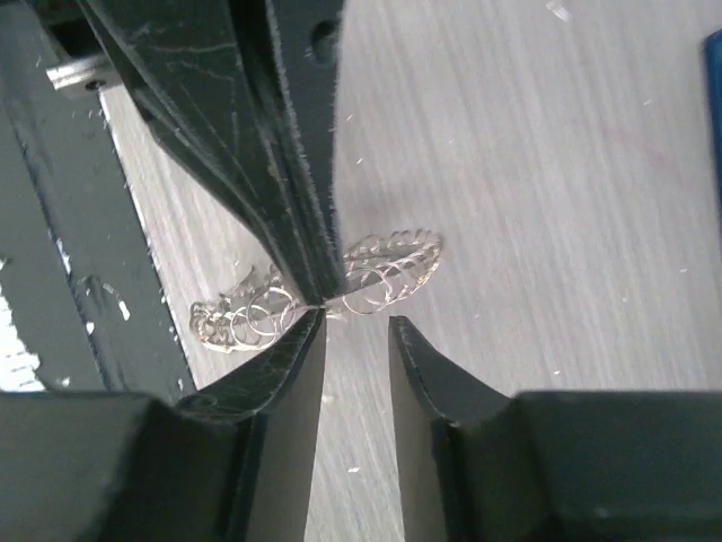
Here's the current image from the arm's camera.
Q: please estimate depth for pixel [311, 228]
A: around 0.124 m
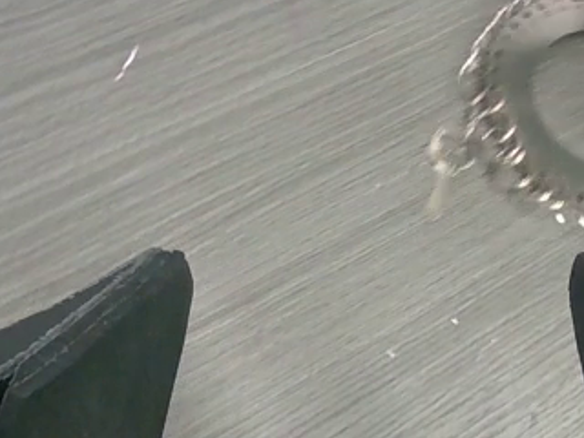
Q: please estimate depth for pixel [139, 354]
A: around 0.128 m
